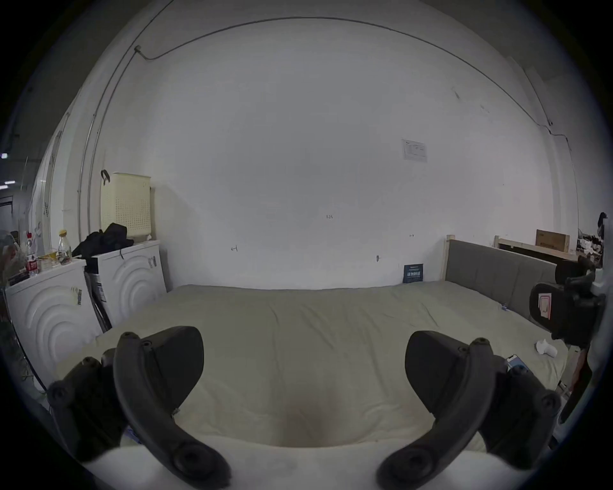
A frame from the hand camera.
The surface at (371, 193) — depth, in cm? 113 centimetres
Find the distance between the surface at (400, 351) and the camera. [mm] 505 millimetres
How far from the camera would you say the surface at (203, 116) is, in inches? 40 inches
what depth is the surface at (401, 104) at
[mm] 1014 millimetres
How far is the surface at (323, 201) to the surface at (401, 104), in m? 1.05 metres
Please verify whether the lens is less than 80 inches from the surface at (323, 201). yes
